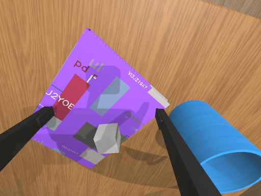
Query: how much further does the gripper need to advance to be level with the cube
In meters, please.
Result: 0.013m
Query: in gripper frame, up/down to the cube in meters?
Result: down: 0.051m
